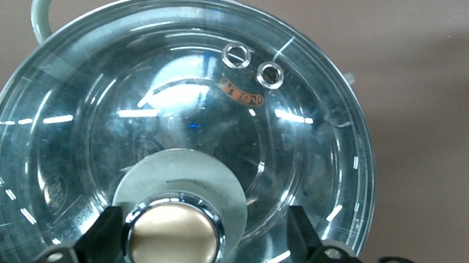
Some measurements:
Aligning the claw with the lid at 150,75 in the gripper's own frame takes 1.5 in to the left and 3.0 in up.
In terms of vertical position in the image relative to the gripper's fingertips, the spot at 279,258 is further down.
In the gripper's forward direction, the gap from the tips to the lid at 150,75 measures 1.6 in.
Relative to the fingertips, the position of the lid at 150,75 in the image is higher.
